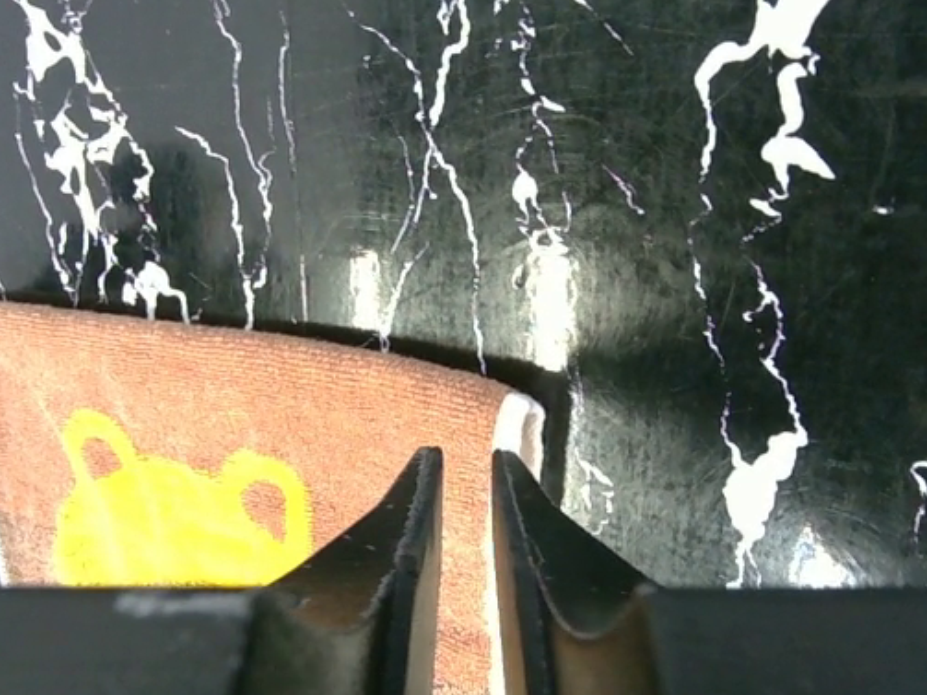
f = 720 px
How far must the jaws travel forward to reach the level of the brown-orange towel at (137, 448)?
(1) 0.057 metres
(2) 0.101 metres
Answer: (1)
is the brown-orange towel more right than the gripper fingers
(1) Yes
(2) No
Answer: (2)
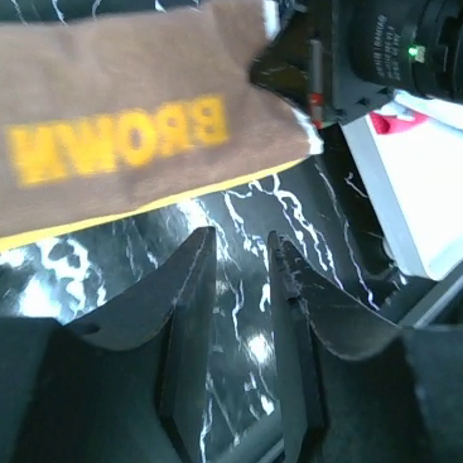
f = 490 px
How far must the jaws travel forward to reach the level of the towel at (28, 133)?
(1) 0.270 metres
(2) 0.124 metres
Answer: (2)
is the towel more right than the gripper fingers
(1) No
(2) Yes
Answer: (1)
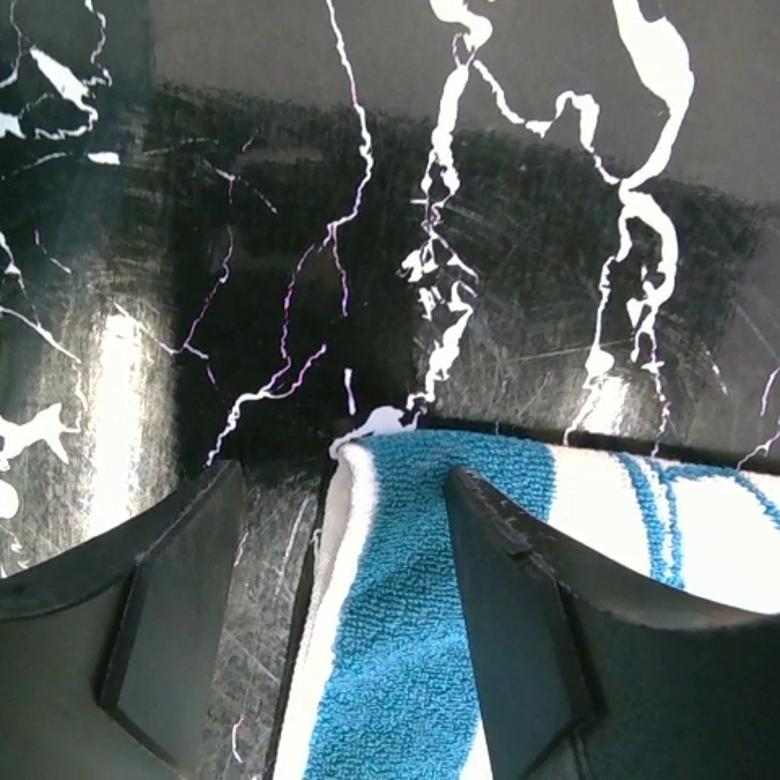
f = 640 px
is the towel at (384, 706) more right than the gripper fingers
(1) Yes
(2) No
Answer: (1)
